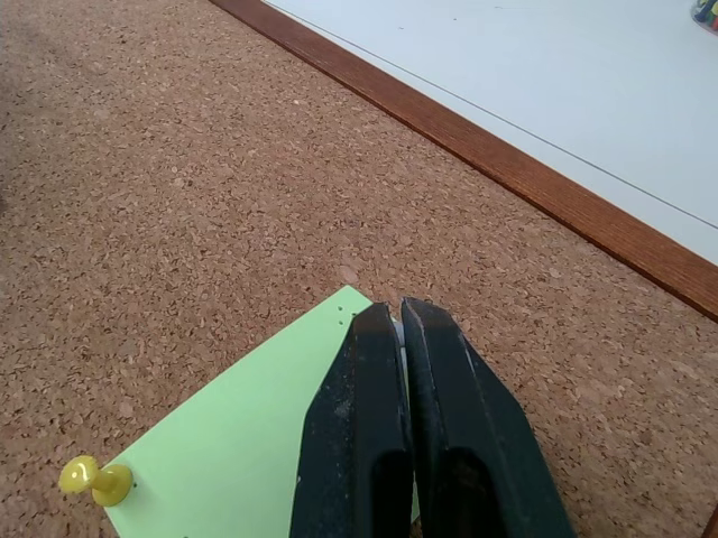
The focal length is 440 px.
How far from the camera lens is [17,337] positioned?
111 mm

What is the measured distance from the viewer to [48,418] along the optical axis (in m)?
0.100

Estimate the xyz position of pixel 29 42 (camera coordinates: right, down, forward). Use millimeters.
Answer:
(-146, -103, 198)

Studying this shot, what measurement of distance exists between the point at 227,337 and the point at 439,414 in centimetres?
6.6

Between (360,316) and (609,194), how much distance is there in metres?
0.129

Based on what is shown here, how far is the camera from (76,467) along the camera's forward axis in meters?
0.082

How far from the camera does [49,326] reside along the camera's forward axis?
11.3 cm

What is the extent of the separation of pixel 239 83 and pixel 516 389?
6.13 inches

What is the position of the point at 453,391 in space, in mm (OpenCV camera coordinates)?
(15, 19, 67)

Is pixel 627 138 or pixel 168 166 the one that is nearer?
pixel 168 166

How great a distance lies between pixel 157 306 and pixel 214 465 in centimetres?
4.6

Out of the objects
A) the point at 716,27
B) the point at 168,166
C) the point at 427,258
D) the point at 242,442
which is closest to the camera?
the point at 242,442

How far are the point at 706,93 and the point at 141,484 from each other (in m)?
0.277

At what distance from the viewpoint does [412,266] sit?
0.127m

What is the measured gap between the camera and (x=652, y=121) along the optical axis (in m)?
0.195

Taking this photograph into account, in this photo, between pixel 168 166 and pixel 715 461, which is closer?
pixel 715 461

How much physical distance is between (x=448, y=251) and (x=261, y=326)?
5.8 cm

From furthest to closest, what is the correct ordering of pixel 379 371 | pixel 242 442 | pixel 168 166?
1. pixel 168 166
2. pixel 242 442
3. pixel 379 371

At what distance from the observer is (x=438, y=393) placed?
0.219ft

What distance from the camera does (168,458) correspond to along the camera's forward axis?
0.094 metres

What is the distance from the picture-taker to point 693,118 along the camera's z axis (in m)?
0.198

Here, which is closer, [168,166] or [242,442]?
[242,442]

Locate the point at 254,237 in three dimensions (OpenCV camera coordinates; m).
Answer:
(-0.030, -0.010, 0.132)
